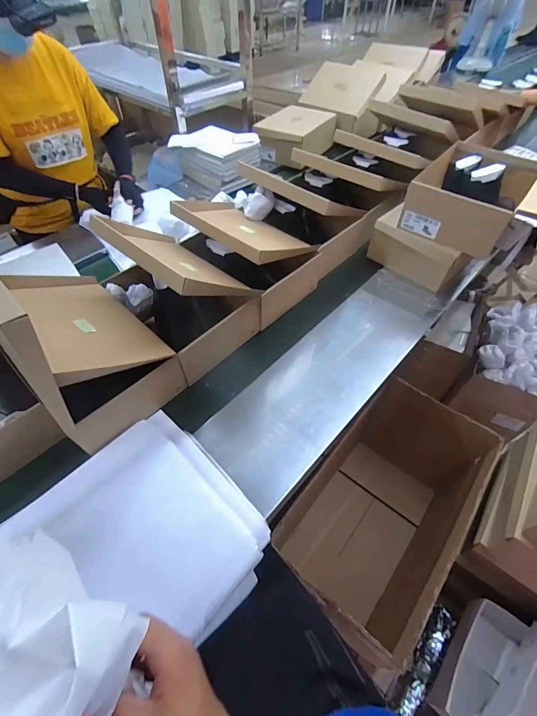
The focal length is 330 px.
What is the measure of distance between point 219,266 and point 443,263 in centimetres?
62.2

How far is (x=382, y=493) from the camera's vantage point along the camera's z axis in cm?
133.6

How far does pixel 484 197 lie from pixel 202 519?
982 mm

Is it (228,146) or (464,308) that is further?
(464,308)

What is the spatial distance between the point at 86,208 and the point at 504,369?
5.597 feet

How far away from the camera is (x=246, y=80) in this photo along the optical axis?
1.49 meters

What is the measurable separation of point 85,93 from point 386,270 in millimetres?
1188

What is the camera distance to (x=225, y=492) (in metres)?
0.61

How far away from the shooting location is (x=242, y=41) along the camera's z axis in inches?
56.63

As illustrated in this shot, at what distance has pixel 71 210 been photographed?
1.20m

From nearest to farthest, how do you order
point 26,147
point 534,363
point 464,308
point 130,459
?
point 130,459 < point 26,147 < point 534,363 < point 464,308

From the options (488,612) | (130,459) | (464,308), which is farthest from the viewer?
(464,308)

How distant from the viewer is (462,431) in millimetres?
1009

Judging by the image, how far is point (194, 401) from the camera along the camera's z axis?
30.51 inches

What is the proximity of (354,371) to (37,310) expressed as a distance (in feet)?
2.21

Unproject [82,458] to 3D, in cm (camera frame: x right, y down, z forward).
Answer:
(-37.7, 20.3, 66.5)

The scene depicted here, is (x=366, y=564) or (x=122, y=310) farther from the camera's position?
(x=366, y=564)

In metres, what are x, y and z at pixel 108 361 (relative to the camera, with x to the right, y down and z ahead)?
(-0.305, 0.007, 0.625)

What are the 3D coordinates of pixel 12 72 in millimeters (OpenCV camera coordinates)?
(-767, -857, 985)

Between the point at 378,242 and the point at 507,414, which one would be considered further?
the point at 507,414

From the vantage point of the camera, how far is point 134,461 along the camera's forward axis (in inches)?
24.95

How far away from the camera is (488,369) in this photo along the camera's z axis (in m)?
1.28

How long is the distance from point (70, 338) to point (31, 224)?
0.88m
